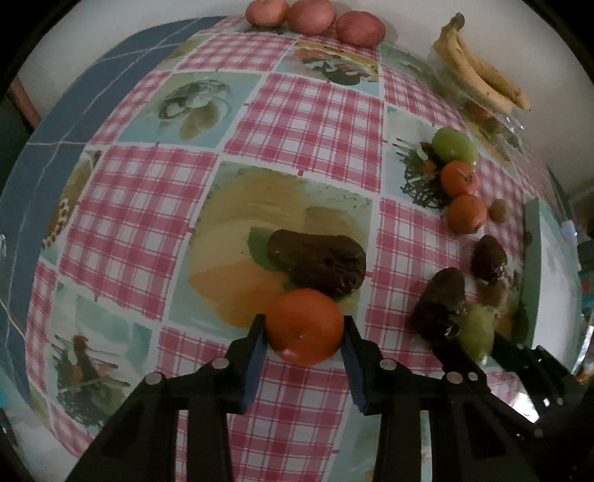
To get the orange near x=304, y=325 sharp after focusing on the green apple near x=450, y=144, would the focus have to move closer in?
yes
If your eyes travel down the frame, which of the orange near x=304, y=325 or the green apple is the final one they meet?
the orange
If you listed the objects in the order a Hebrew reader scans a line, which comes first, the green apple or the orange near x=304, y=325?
the green apple
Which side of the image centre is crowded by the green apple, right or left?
right
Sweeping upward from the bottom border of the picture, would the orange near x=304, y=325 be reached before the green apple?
yes
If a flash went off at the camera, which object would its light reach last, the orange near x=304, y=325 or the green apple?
the green apple
